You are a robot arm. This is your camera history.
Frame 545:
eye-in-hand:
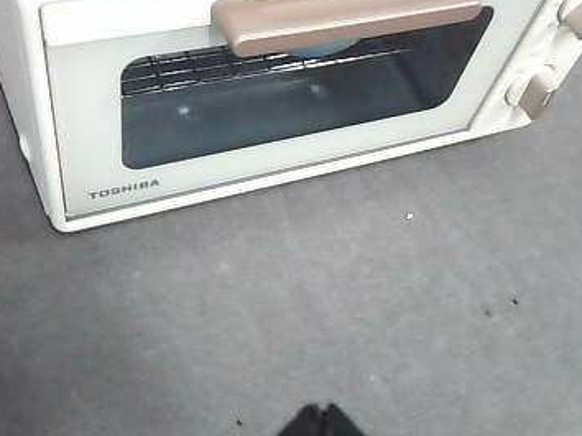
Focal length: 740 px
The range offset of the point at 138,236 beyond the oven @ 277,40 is 15.3 cm.
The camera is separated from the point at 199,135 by 43.1 cm.
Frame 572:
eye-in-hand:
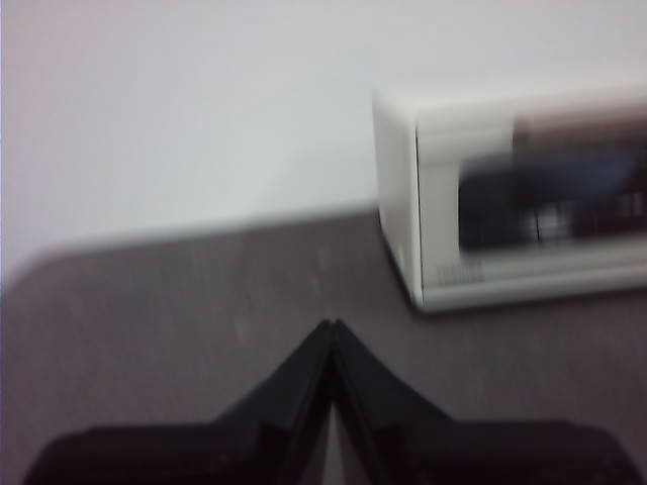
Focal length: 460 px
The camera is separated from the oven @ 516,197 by 38.2 cm.
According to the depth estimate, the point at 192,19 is 62.6 cm from the camera.
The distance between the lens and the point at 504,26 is 65.5 cm.
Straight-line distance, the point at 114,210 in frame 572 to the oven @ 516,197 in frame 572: 59.6 cm.
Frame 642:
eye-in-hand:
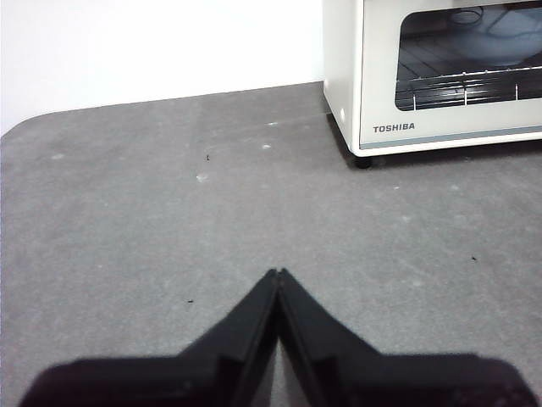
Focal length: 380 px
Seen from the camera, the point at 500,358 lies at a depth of 22.9 cm.
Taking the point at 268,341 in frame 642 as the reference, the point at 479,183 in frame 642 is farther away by 28.4 cm.
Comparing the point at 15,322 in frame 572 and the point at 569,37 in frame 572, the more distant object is the point at 569,37 in frame 572.
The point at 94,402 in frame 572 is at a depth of 39.2 cm.
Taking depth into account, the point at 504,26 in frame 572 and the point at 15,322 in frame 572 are 74.3 cm apart.
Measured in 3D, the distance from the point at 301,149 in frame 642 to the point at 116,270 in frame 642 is 26.3 cm.
